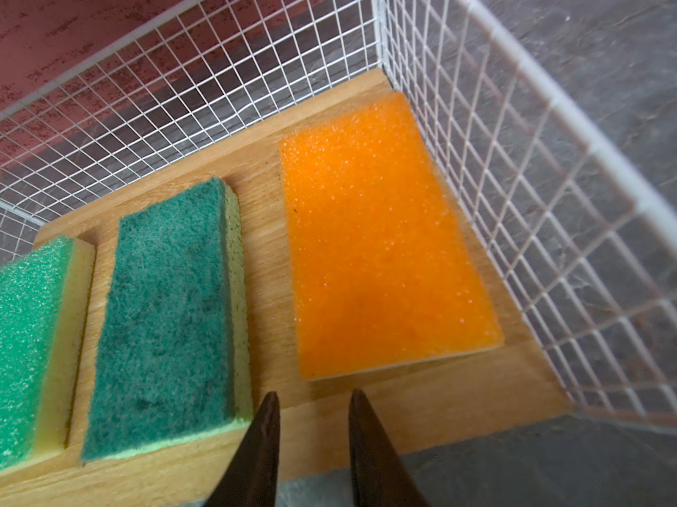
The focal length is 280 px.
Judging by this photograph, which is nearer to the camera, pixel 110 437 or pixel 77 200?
pixel 110 437

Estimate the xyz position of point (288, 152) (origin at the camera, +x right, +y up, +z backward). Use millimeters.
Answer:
(-26, 49, -143)

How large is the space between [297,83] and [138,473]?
0.232 metres

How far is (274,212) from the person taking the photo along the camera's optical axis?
0.514ft

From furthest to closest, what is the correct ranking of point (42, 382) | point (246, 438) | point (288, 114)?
point (288, 114), point (42, 382), point (246, 438)

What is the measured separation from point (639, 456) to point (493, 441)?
0.041 meters

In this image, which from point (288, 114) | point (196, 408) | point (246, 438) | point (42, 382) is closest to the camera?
point (246, 438)

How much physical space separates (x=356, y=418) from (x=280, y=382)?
0.050 meters

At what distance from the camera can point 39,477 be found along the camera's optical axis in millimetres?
126

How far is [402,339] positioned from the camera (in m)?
0.099

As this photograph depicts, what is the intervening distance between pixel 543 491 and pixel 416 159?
118mm

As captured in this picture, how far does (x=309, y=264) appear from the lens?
117 mm

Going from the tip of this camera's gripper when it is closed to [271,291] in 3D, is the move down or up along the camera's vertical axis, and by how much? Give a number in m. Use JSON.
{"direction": "up", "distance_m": 0.031}

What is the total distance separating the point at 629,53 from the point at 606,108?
37 millimetres

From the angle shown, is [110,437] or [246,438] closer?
[246,438]

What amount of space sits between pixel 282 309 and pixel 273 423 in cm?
5.9

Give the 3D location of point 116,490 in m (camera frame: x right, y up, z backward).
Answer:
(-0.097, -0.097, -0.117)

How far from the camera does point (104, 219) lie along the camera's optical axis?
19.0 centimetres

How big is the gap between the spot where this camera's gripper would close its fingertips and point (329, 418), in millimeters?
21

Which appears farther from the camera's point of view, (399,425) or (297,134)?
(297,134)

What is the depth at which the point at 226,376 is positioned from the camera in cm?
10.5

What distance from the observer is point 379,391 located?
112 mm

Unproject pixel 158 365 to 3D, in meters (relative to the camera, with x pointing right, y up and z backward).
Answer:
(-0.075, -0.043, -0.112)

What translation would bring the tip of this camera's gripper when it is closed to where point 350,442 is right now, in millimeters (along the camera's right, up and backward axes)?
(14, -8, 2)

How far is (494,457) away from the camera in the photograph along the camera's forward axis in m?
0.110

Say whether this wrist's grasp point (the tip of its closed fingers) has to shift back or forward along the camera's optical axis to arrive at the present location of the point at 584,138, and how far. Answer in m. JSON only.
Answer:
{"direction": "back", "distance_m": 0.034}

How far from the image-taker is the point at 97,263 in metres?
0.175
